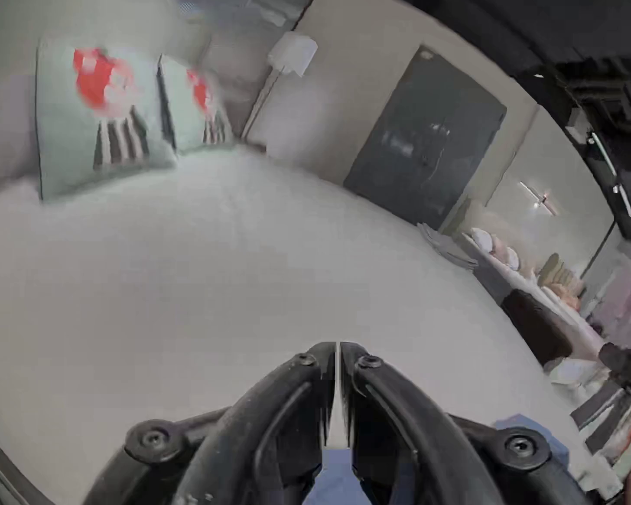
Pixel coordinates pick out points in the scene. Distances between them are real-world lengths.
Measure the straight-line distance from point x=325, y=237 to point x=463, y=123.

Measured in 3D, the distance from point x=325, y=237 to point x=463, y=123 is 9.5 ft.

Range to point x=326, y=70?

The z-distance from the camera to point x=326, y=70 is 7.5 ft.

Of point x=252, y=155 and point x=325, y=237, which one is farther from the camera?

Between point x=252, y=155 and point x=325, y=237, the one that lies farther from the camera is point x=252, y=155.

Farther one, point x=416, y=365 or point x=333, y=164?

Checking point x=416, y=365 against point x=333, y=164, the farther from the camera turns out to be point x=333, y=164.

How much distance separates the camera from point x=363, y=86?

The z-distance from the camera to point x=363, y=86 is 7.7 ft.

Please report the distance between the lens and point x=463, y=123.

From the lens, point x=463, y=123 is about 7.8 ft away.

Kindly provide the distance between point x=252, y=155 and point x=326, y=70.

A straight line from point x=252, y=155 to point x=326, y=70 would be 6.4 ft long.

